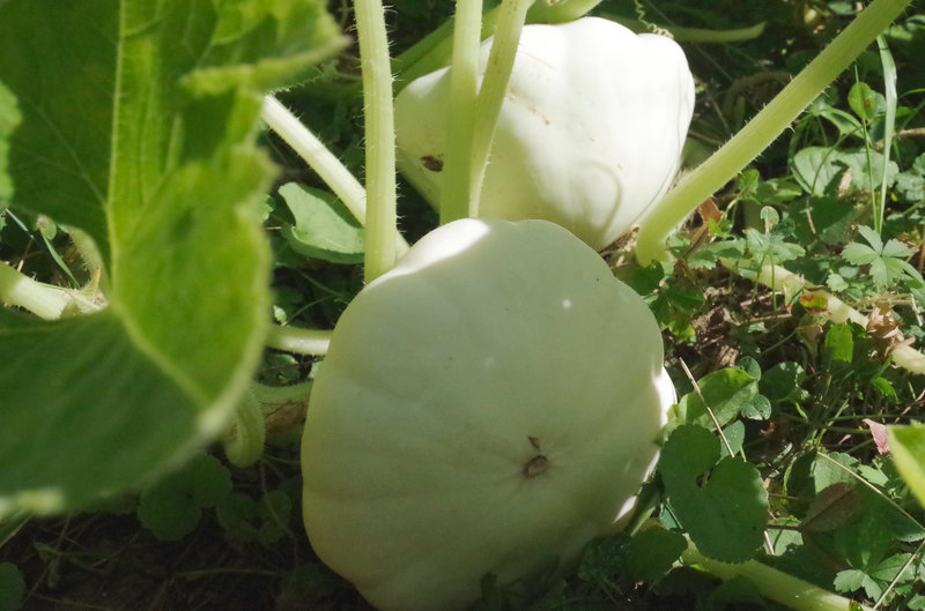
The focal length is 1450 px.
[request] Between the large white squash at (567, 128) and the hairy stem at (320, 161), how far is it in centimeters? Roughly is fine. Reply in plain English.
[reply] About 14 cm apart.
[request] How wide does the large white squash at (567, 128) measure in centimeters? Roughly is fine. Reply in plain English.
[reply] 17 cm or so.
[request] From where this photo was taken, how far away is the large white squash at (567, 128) in centimeters? Roughly is fine. Reply in plain English.
[reply] Around 83 cm.
